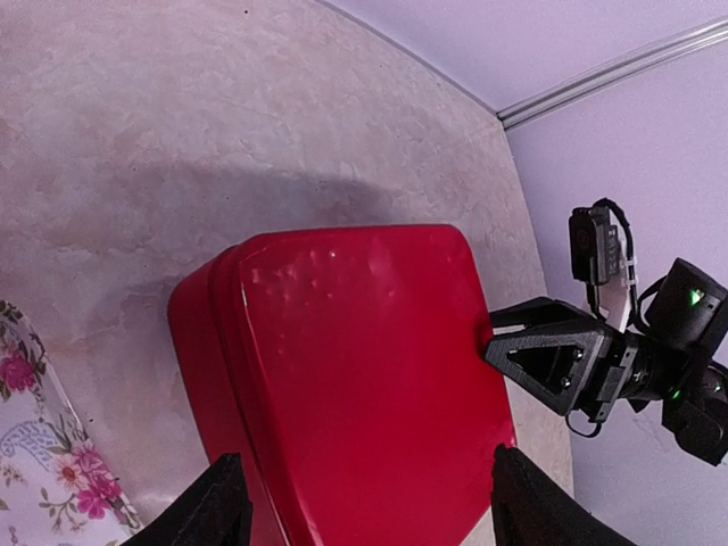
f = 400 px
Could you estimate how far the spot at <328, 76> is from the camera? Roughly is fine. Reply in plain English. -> From the lens, the spot at <328, 76> is about 0.32 m away.
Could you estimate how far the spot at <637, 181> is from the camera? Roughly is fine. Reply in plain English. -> From the lens, the spot at <637, 181> is about 0.54 m away.
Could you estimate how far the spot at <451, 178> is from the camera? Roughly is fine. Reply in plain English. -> From the lens, the spot at <451, 178> is about 0.43 m away.
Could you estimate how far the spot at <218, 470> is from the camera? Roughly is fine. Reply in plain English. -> From the lens, the spot at <218, 470> is about 0.08 m away.
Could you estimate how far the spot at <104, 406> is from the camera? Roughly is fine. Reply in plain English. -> From the lens, the spot at <104, 406> is about 0.15 m away.
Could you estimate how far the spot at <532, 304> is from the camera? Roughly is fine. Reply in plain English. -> From the lens, the spot at <532, 304> is about 0.28 m away.
